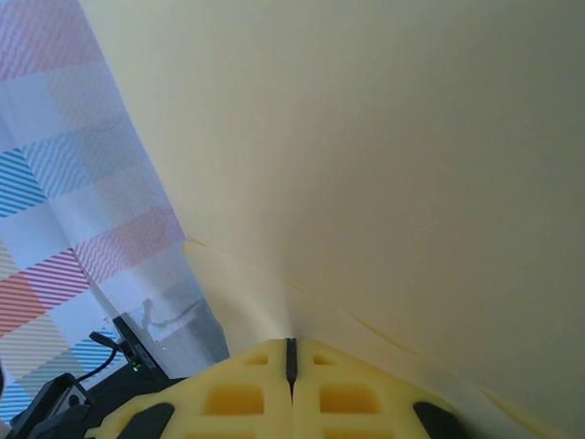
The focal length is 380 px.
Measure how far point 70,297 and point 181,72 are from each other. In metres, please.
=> Somewhere around 0.678 m.
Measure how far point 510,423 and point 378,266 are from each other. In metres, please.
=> Somewhere around 0.028 m.
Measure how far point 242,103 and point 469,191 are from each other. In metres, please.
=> Somewhere around 0.042 m.
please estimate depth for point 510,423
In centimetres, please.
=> About 5.3 cm.
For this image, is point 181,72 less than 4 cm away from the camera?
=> No.
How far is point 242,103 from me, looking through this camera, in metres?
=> It's roughly 0.068 m from the lens.
